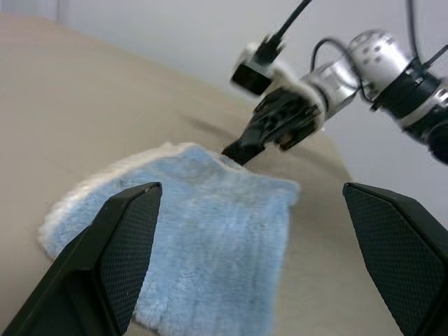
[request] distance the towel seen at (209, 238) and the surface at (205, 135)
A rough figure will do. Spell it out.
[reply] Twenty centimetres
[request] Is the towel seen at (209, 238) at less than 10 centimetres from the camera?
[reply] No
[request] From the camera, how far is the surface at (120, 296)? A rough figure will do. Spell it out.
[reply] Seven centimetres
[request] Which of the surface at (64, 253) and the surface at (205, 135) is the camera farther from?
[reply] The surface at (205, 135)
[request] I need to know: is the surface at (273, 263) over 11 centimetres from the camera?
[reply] Yes
